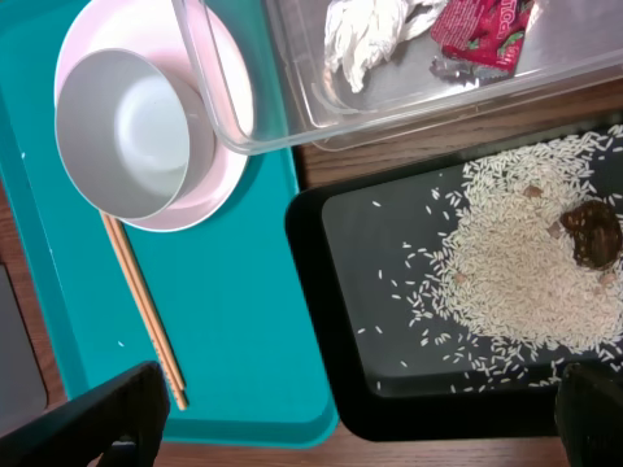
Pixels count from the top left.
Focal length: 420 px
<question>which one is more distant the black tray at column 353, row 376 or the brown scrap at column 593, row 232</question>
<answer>The black tray, I'd say.</answer>
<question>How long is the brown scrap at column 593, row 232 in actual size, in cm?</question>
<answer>Estimated 4.1 cm.</answer>
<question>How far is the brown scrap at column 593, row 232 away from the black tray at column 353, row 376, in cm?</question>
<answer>Best guess: 20.1 cm.</answer>
